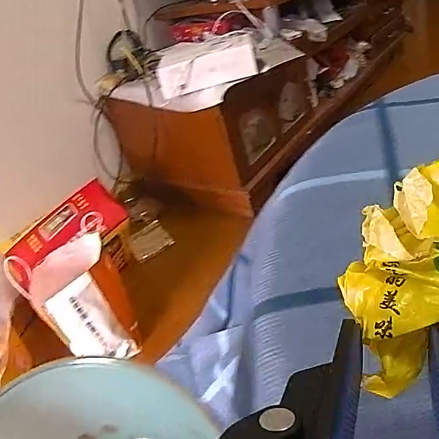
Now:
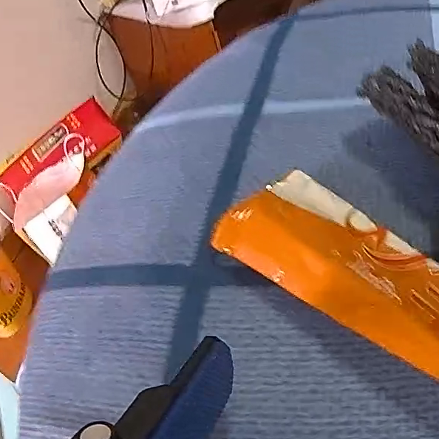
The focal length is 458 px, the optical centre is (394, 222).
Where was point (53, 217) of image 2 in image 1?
[74, 295]
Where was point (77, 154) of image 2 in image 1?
[89, 233]
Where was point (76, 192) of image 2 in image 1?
[96, 270]
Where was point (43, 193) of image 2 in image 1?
[56, 272]
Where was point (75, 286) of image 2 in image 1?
[300, 305]
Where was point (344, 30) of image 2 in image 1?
[431, 115]
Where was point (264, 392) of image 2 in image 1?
out of view
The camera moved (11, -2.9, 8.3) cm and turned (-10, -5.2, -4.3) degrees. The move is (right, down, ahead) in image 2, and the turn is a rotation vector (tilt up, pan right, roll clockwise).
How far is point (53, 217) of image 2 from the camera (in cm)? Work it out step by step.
Match in image 1: (74, 295)
Lens distortion: too large to triangulate
Depth by eye ≈ 74.7 cm
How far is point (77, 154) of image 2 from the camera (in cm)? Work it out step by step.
Match in image 1: (89, 233)
Lens distortion: too large to triangulate
Depth by eye ≈ 85.5 cm
